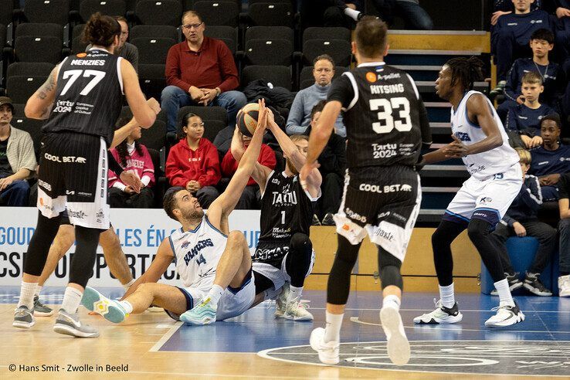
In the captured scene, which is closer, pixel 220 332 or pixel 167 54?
pixel 220 332

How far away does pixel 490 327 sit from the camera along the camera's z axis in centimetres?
1130

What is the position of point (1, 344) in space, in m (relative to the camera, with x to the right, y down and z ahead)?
(-1.76, 0.95, 9.29)

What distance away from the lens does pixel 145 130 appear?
59.2 ft

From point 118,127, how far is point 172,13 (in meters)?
5.45

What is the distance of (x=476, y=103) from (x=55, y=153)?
3.29 metres

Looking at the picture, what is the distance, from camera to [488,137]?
36.5 feet

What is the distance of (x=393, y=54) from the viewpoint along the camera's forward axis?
2140 cm

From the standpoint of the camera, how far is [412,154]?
8.40m

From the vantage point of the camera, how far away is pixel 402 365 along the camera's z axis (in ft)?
27.5

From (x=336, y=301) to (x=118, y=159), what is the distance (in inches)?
328

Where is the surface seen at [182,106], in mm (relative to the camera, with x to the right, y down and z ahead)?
(-1277, -1045, 18722)

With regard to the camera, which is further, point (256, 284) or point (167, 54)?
point (167, 54)

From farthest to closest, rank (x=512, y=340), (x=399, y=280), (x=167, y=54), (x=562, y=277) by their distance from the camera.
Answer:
(x=167, y=54)
(x=562, y=277)
(x=512, y=340)
(x=399, y=280)

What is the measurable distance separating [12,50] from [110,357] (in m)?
12.6

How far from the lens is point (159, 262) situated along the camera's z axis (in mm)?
11686

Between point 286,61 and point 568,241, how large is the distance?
18.8 ft

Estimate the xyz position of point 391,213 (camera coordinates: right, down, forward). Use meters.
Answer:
(0.58, 0.13, 8.27)

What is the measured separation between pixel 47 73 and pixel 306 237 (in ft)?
30.2

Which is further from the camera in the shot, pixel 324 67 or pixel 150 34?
pixel 150 34

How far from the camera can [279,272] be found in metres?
11.8

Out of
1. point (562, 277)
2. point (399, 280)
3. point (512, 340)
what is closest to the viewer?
point (399, 280)

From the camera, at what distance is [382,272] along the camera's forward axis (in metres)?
8.23
